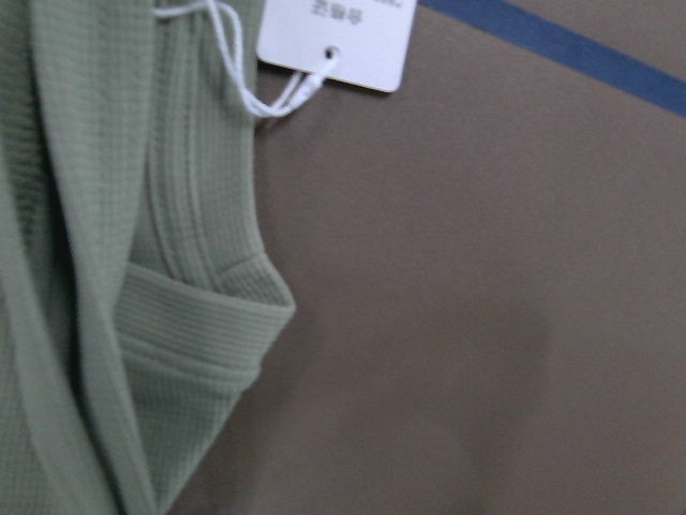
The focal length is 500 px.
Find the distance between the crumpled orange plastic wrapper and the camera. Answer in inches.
no crumpled orange plastic wrapper visible

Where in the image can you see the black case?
no black case visible

